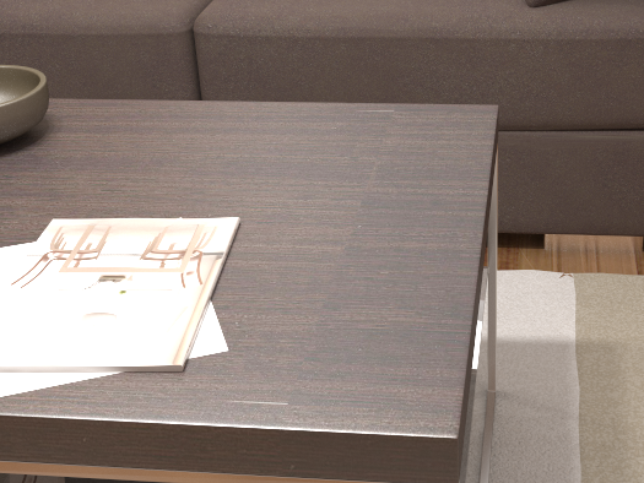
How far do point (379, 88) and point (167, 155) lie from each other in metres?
0.80

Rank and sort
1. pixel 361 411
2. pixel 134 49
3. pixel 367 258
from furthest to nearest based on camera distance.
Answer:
pixel 134 49
pixel 367 258
pixel 361 411

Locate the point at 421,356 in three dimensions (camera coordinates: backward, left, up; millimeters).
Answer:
(-1095, -100, -115)

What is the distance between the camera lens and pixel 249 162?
157 centimetres

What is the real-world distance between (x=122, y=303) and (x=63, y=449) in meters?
0.20

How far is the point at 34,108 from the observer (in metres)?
1.65

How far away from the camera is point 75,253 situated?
1332 millimetres

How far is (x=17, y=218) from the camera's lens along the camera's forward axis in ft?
4.75

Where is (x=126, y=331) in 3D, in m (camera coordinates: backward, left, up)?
(-1.17, 0.20, -0.09)

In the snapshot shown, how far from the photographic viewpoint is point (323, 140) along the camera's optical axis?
5.33 feet

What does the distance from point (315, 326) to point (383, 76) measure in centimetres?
122

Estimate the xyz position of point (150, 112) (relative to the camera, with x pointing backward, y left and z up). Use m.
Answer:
(-1.78, 0.28, 0.21)

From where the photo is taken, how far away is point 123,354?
3.69 feet

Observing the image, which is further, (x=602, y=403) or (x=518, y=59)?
(x=518, y=59)

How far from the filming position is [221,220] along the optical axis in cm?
139

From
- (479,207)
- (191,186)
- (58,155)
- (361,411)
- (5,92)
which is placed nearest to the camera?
(361,411)

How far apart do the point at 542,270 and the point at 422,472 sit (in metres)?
1.43

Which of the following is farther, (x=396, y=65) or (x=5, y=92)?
(x=396, y=65)

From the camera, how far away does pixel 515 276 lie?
234 cm

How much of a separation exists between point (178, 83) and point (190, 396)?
1.43 meters

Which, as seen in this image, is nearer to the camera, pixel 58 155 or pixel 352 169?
pixel 352 169

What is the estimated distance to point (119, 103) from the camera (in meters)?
1.82

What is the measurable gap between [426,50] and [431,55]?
15 millimetres
